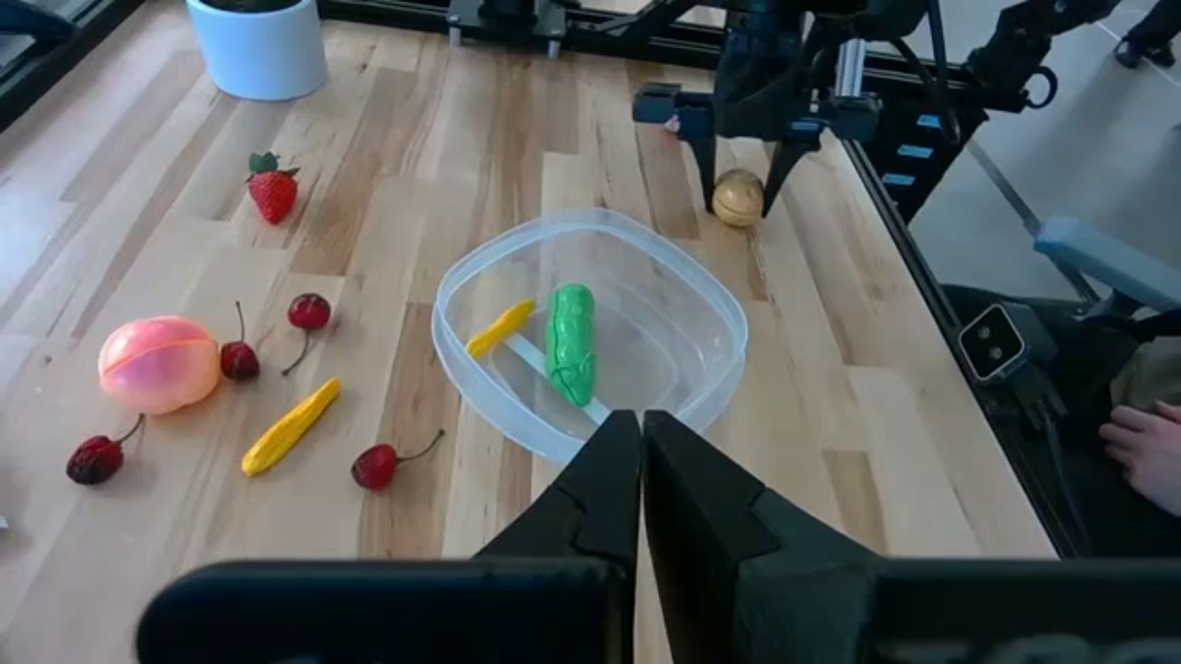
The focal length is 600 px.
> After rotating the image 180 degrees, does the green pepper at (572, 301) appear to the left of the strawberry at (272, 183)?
yes
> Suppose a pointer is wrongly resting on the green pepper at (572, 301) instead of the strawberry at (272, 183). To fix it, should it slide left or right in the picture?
left
